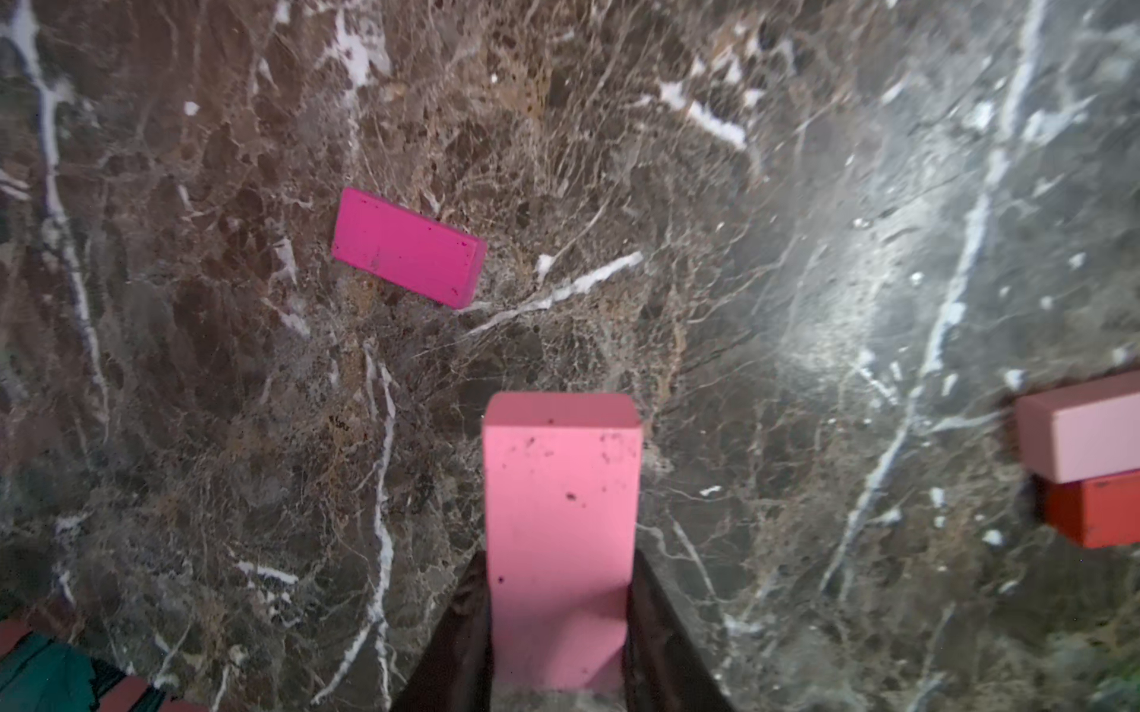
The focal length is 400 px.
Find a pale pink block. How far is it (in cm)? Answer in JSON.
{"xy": [564, 629], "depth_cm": 7.6}
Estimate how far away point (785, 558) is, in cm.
19.1
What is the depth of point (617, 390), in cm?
18.3
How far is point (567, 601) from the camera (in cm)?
7.4
